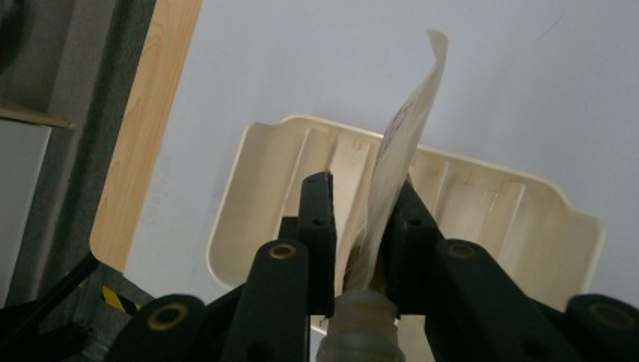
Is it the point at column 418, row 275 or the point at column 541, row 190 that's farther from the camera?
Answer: point at column 541, row 190
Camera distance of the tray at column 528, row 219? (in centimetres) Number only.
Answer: 25.7
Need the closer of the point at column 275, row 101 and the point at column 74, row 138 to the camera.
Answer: point at column 275, row 101
